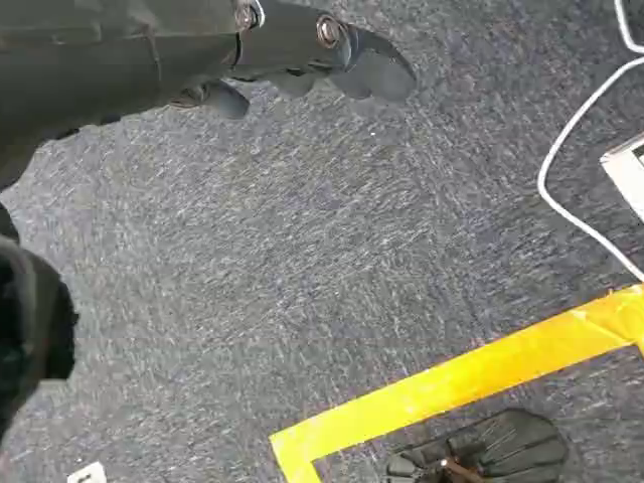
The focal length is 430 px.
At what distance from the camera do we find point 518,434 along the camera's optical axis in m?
0.531

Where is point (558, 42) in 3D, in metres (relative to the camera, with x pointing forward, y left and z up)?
(0.548, -0.301, 0.253)

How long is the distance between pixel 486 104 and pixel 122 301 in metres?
0.779

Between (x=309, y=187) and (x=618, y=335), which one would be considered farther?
(x=309, y=187)

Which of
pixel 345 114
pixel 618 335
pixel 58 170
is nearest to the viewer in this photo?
pixel 618 335

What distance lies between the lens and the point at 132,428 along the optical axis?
34.15 inches

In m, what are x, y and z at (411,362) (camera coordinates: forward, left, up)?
(0.612, -0.126, -0.172)

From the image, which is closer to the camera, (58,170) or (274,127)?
(274,127)

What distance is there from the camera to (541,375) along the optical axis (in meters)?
0.533

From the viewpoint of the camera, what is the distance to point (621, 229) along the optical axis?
504mm

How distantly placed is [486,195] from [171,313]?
1.987 ft

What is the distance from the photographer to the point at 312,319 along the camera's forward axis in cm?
68.9

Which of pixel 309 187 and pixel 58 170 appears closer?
pixel 309 187

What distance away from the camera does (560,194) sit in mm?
537

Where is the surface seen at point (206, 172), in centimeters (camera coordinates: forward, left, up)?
(81.1, 21.8, 13.0)

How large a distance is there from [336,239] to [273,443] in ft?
1.167

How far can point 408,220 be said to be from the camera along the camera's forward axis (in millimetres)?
627

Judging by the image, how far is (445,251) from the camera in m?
0.600

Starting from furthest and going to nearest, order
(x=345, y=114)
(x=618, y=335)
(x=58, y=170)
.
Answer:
(x=58, y=170)
(x=345, y=114)
(x=618, y=335)

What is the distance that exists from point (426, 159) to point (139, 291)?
0.621 metres

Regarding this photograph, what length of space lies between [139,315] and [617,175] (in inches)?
32.99

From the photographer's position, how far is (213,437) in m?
0.770

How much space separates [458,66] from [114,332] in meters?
0.827
